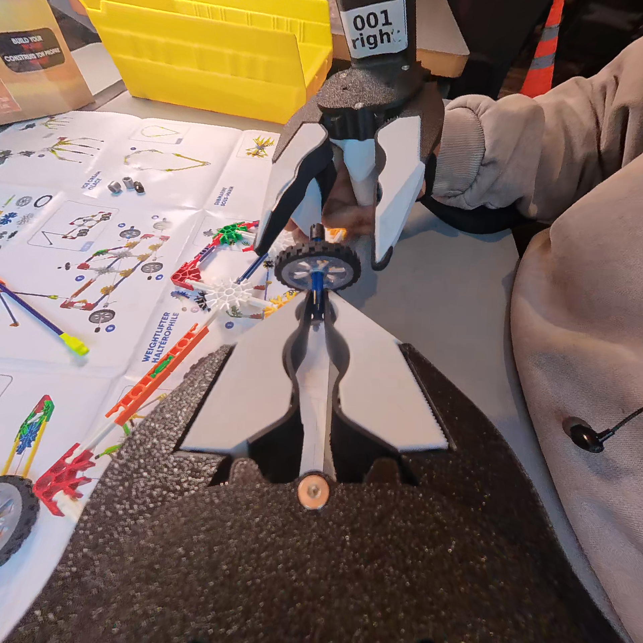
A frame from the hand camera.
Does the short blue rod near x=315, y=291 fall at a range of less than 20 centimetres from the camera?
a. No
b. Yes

b. Yes

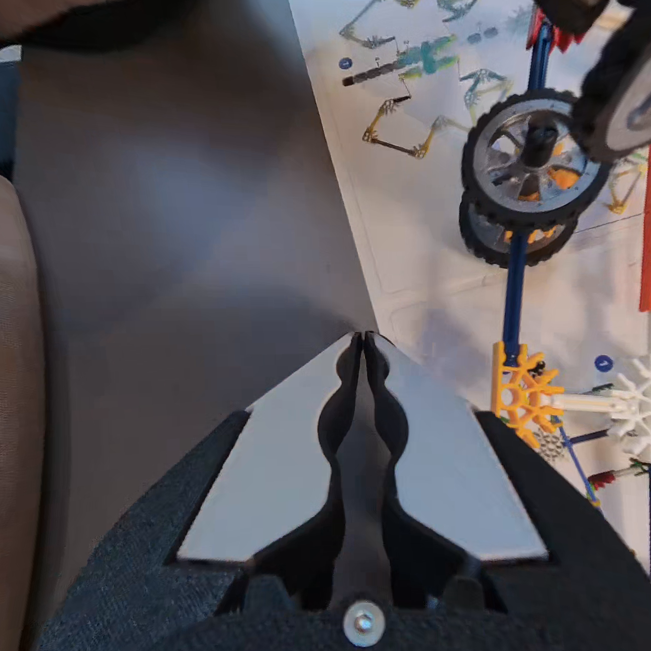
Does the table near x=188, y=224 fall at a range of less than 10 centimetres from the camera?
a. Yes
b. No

b. No

